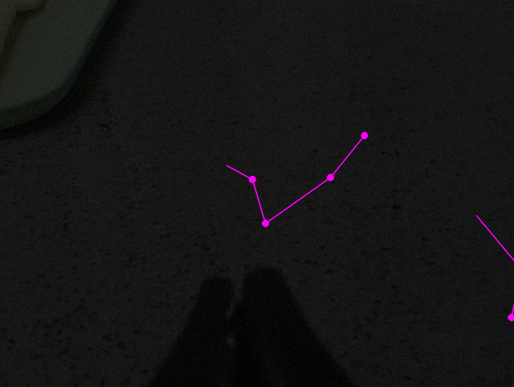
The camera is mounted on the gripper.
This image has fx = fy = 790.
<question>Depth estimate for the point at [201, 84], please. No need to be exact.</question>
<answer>36 centimeters</answer>
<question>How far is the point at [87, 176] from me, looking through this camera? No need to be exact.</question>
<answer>29 centimeters</answer>
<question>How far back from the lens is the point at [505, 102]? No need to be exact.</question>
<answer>34 centimeters</answer>
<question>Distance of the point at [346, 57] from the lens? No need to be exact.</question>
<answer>38 centimeters</answer>
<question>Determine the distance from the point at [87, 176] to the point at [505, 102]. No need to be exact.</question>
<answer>18 centimeters</answer>
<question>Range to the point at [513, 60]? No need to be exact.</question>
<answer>38 centimeters</answer>
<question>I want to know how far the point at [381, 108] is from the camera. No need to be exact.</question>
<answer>34 centimeters</answer>
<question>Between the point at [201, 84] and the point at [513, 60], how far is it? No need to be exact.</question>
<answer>15 centimeters</answer>
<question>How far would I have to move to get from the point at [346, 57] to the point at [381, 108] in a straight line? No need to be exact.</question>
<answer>6 centimeters</answer>
